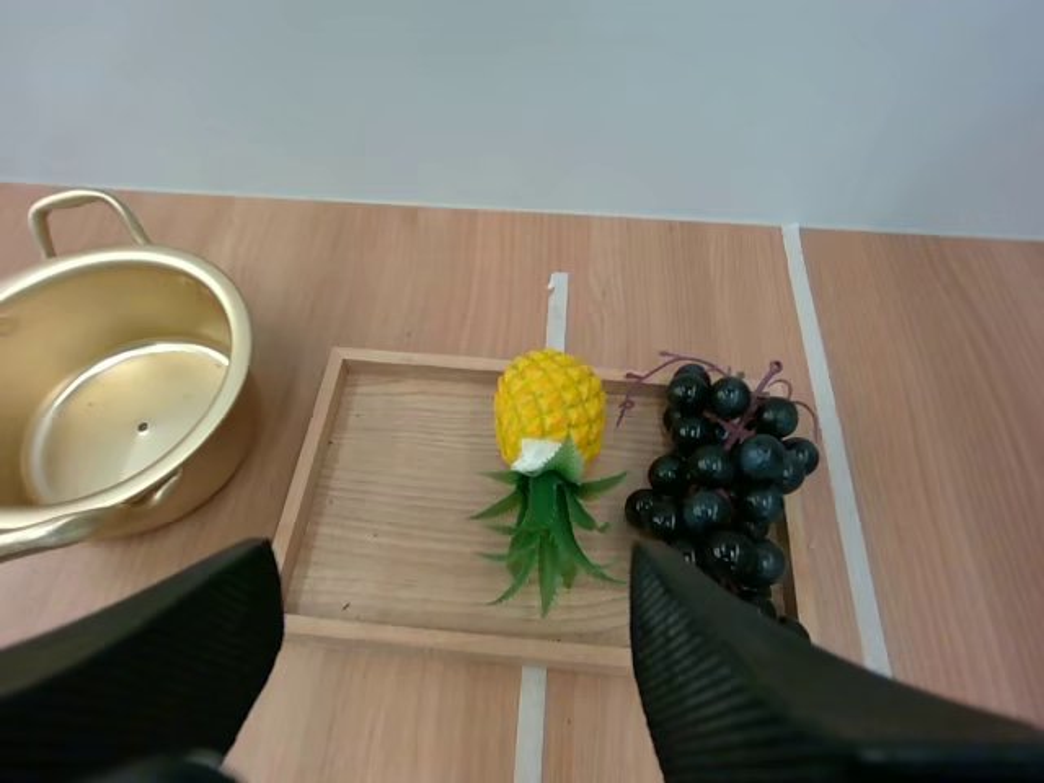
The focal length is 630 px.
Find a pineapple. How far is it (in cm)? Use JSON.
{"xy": [545, 433], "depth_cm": 29.7}
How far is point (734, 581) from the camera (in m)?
0.27
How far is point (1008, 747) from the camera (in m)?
0.05
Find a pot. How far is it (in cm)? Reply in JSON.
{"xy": [116, 408], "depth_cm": 37.0}
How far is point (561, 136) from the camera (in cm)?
40.9
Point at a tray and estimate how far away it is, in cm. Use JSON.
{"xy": [392, 506], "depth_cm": 33.7}
